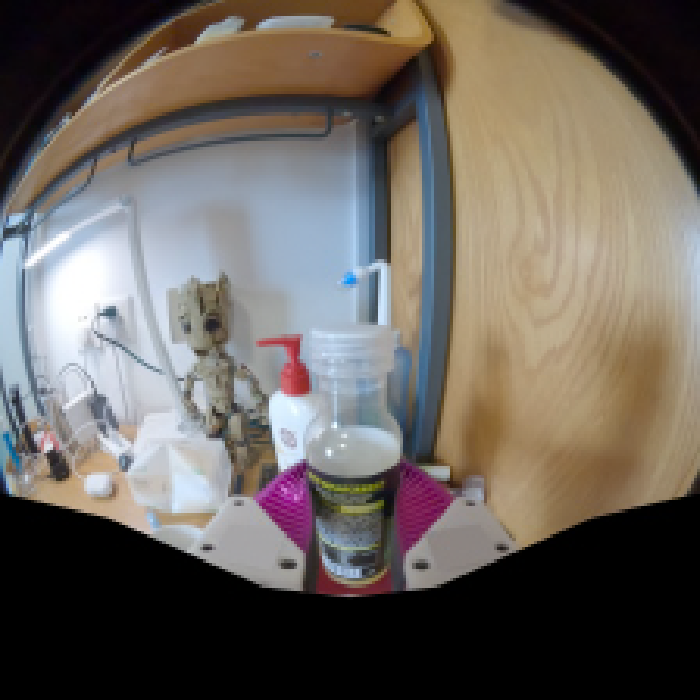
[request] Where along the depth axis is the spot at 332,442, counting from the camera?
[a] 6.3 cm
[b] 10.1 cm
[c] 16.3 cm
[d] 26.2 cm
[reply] b
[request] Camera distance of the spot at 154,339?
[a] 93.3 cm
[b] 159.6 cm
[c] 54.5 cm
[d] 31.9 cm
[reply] d
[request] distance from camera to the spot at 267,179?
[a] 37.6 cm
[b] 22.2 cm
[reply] a
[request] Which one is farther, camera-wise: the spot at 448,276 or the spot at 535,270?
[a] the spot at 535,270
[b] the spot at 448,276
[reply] b
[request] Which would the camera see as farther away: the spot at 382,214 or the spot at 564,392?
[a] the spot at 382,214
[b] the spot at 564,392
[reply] a
